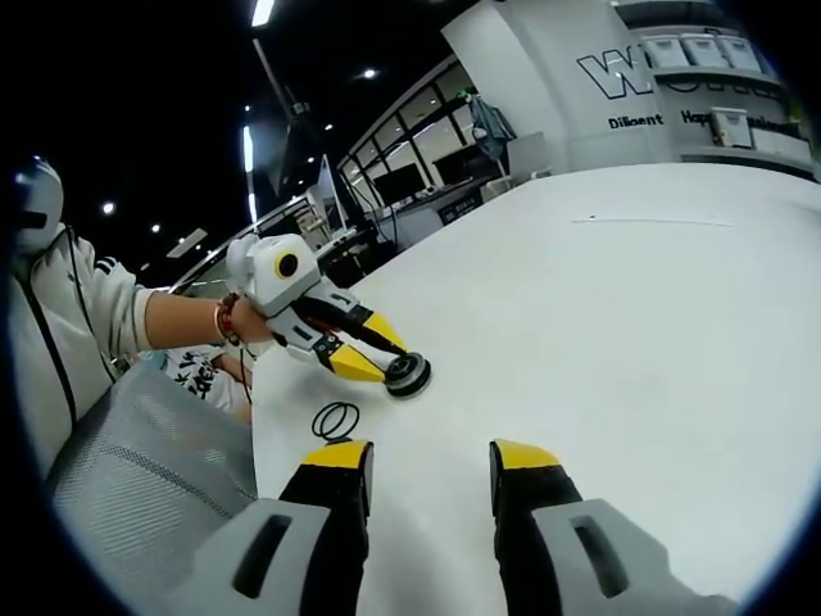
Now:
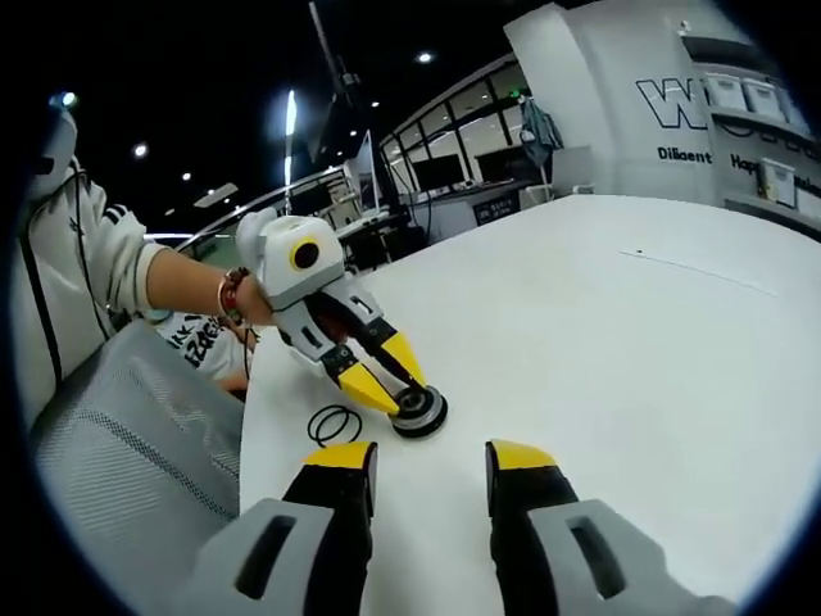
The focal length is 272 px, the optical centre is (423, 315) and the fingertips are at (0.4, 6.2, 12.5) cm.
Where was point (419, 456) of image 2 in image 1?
[410, 417]
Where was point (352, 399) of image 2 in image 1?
[345, 380]
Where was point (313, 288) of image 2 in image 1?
[297, 293]
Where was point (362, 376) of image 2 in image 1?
[350, 355]
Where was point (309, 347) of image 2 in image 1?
[301, 340]
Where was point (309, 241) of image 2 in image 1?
[289, 253]
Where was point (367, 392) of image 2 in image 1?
[355, 365]
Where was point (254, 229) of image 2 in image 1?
[241, 251]
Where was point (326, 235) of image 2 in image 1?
[302, 245]
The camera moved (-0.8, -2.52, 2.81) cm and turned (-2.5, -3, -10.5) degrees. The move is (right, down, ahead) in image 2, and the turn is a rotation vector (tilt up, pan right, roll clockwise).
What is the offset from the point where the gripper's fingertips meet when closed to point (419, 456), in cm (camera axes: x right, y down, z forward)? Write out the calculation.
In image 1: (410, 417)
Lens distortion: too large to triangulate
Depth ≈ 16.9 cm
Right of the camera ≈ -0.3 cm
Down from the camera ≈ 9.7 cm
From the fingertips = (right, down, depth) − fingertips = (-0.3, 9.7, 16.9) − (0.4, 6.2, 12.5) = (-0.7, 3.5, 4.4) cm
Is that point where the fingertips would close? no
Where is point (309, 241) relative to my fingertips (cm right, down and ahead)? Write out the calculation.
In image 1: (289, 253)
Lens distortion: too large to triangulate
Depth ≈ 19.3 cm
Right of the camera ≈ -8.8 cm
Down from the camera ≈ -5.7 cm
From the fingertips = (right, down, depth) − fingertips = (-8.8, -5.7, 19.3) − (0.4, 6.2, 12.5) = (-9.2, -11.9, 6.8) cm
Is that point where the fingertips would close? no
